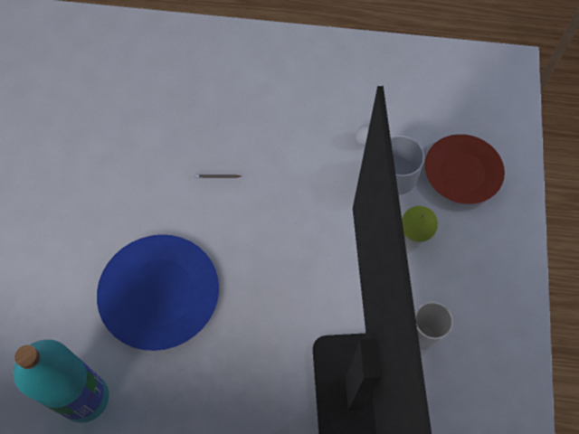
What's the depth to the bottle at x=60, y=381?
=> About 1.02 m
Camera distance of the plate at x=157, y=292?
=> About 1.32 m
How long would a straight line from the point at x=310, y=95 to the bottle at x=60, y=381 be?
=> About 0.81 m
